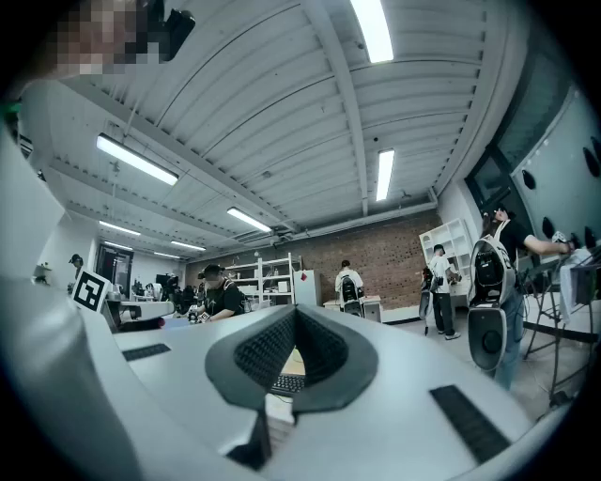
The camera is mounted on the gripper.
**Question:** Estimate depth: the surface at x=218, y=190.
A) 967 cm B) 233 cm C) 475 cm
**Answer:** B) 233 cm

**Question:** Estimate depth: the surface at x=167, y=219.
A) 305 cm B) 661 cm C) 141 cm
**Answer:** A) 305 cm

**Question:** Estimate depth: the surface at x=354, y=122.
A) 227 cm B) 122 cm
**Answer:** B) 122 cm

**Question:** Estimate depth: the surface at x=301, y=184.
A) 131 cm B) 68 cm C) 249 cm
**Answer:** C) 249 cm

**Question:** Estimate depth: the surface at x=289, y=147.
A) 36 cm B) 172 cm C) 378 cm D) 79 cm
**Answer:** B) 172 cm

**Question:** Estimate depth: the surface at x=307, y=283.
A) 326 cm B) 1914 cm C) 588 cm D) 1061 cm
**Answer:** A) 326 cm

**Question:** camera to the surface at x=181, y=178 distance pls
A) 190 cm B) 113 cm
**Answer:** A) 190 cm

